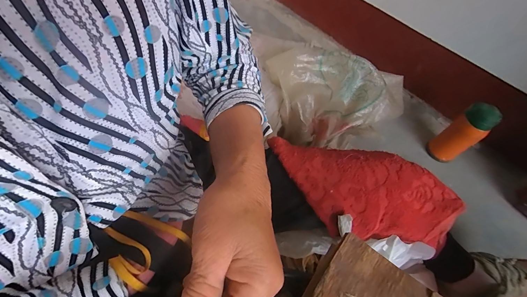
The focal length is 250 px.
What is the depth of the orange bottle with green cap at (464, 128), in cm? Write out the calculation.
Endpoints: (434, 158), (494, 106)
Real size ≈ 23.8 cm
Size in the image = √((494 - 434)² + (158 - 106)²) = 79 px
Distance from the camera = focal length · real size / size in the image = 250 · 23.8 / 79 = 75.3 cm
